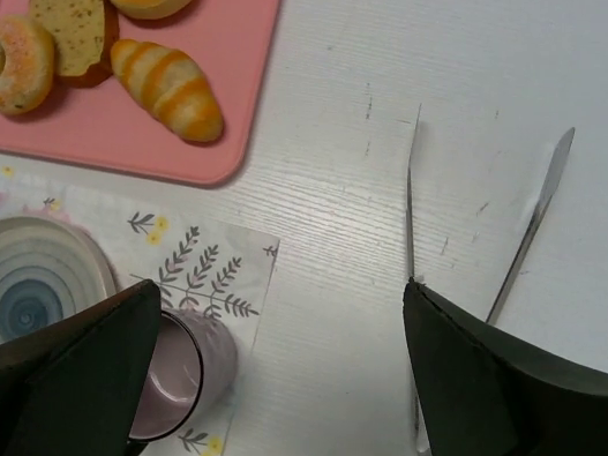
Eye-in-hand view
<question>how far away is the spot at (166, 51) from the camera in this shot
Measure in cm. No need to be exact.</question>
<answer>About 40 centimetres.</answer>
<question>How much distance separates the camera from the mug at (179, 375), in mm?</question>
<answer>Roughly 362 millimetres from the viewpoint.</answer>
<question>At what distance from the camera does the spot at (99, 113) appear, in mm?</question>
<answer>Estimated at 433 millimetres.</answer>
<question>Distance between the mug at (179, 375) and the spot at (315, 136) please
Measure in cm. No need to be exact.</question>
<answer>Straight line: 23 centimetres.</answer>
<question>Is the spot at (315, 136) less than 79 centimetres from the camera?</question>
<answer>Yes.</answer>
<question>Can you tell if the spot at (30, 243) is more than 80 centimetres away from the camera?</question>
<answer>No.</answer>
